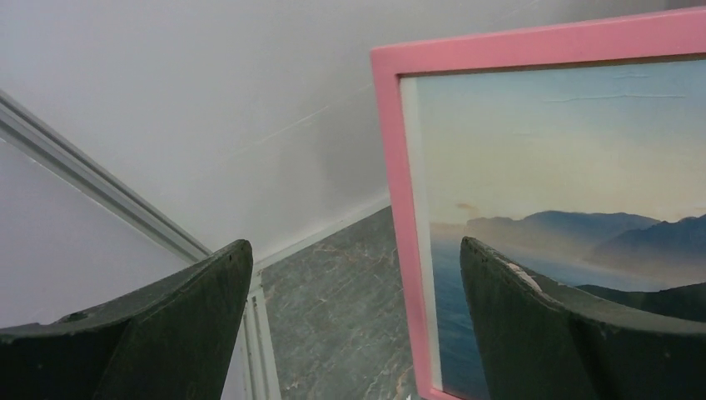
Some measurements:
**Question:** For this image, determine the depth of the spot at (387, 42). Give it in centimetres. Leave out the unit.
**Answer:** 51.1

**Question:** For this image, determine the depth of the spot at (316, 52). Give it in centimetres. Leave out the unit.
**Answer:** 48.8

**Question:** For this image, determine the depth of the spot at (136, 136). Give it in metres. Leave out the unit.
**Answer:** 0.488

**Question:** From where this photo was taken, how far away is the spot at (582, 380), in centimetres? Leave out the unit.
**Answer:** 6.8

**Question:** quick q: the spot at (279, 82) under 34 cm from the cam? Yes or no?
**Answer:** no

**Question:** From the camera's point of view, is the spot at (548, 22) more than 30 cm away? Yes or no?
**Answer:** yes

